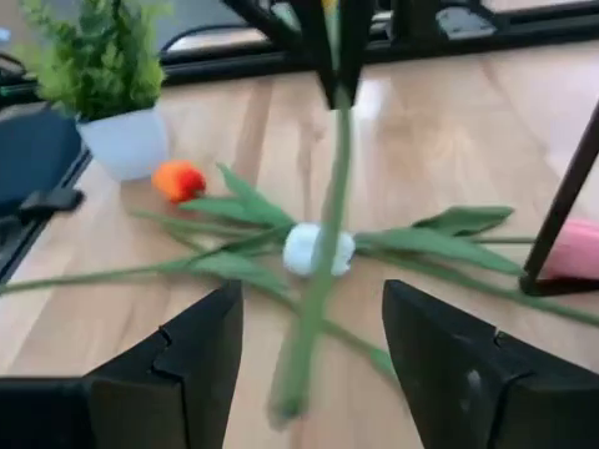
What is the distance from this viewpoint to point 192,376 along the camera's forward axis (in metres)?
0.061

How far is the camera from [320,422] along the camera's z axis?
0.200 m

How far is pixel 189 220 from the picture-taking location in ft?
1.055

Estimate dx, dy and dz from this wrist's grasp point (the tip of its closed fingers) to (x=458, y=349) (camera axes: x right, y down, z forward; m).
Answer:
(0.024, 0.002, -0.038)

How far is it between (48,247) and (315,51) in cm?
27.8

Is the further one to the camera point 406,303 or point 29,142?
point 29,142

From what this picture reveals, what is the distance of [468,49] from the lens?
1.594 feet

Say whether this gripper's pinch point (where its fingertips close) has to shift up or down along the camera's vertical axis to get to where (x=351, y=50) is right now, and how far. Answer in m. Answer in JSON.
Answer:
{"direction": "up", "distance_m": 0.084}

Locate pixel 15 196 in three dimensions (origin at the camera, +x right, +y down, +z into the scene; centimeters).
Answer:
(-65.3, -6.5, 87.8)

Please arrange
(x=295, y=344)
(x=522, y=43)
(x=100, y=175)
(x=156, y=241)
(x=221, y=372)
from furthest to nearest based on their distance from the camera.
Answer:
(x=522, y=43) → (x=100, y=175) → (x=156, y=241) → (x=295, y=344) → (x=221, y=372)

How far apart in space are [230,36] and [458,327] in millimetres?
616

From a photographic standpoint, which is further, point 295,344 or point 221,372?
point 295,344

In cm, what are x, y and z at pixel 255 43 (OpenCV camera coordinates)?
(-6.0, -24.1, 53.3)

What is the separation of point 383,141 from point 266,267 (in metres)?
0.177

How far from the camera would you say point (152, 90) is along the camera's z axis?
0.314 meters

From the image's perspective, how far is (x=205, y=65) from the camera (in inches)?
20.27

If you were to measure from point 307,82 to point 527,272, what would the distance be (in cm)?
33.5

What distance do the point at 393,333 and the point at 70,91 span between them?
304 millimetres

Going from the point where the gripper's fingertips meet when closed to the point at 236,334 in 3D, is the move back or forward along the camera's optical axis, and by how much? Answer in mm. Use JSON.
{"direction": "back", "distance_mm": 18}

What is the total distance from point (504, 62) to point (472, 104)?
0.103 meters

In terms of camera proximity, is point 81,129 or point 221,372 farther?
point 81,129

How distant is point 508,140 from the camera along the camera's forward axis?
1.177ft

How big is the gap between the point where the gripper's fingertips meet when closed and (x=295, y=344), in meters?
0.132

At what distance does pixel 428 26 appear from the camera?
0.476 meters

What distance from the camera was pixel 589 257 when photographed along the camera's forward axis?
235 millimetres

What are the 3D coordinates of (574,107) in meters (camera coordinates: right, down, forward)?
(0.251, -0.107, 0.385)

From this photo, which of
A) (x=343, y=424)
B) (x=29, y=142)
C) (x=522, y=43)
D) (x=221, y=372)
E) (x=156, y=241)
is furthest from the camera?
(x=29, y=142)
